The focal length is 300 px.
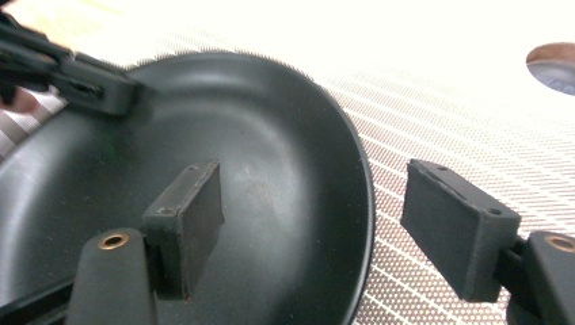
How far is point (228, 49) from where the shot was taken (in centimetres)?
24.0

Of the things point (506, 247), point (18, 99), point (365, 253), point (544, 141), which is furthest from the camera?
point (18, 99)

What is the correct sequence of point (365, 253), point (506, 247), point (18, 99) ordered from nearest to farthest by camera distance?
point (506, 247) → point (365, 253) → point (18, 99)

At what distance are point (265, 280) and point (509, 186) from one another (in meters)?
0.13

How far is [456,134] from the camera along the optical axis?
16.6 cm

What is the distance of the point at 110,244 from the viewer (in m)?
0.06

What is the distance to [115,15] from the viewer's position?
0.986 ft

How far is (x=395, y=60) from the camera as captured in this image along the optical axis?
0.671ft

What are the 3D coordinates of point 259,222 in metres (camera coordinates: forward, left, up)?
(0.150, 0.014, -0.031)

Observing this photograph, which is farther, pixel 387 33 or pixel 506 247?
pixel 387 33

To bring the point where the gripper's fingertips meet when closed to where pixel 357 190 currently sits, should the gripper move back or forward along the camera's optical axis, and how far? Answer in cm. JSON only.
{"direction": "forward", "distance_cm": 1.9}

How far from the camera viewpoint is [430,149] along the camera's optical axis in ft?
0.54

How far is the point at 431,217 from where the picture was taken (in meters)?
0.08

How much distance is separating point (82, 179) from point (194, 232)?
150 mm

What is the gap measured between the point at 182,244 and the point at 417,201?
0.07 metres

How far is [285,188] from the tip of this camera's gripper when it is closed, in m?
0.05

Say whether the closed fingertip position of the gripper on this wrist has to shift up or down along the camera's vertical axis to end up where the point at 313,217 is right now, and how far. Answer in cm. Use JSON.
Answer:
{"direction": "down", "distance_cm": 1.8}

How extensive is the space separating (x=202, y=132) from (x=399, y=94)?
128mm

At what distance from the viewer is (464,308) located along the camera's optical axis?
0.12m

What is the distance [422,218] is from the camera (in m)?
0.09

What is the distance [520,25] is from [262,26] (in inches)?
7.47

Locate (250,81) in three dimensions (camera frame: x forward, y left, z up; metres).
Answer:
(0.185, 0.023, 0.051)

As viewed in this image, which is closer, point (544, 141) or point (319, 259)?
point (319, 259)

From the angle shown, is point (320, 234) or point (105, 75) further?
point (105, 75)

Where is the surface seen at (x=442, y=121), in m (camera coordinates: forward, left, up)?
(0.173, -0.092, 0.025)

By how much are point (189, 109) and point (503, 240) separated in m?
0.18

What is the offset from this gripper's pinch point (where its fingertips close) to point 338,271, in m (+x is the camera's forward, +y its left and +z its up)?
(0.005, -0.012, -0.035)
